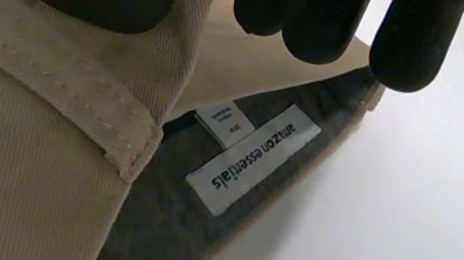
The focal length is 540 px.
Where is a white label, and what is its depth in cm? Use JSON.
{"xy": [248, 162], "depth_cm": 20.4}
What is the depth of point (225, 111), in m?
0.21
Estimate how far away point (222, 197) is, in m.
0.19
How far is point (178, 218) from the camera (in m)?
0.17
